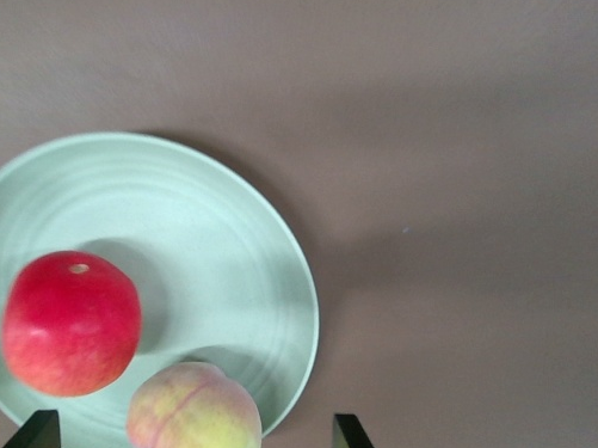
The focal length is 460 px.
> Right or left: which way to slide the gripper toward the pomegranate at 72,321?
left
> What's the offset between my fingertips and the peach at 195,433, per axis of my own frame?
0.3 inches left, 1.6 inches down, 2.8 inches forward
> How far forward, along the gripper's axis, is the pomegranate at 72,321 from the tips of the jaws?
roughly 2.8 inches
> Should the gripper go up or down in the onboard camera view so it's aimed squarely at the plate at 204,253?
up
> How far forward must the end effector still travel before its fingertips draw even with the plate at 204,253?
roughly 5.1 inches
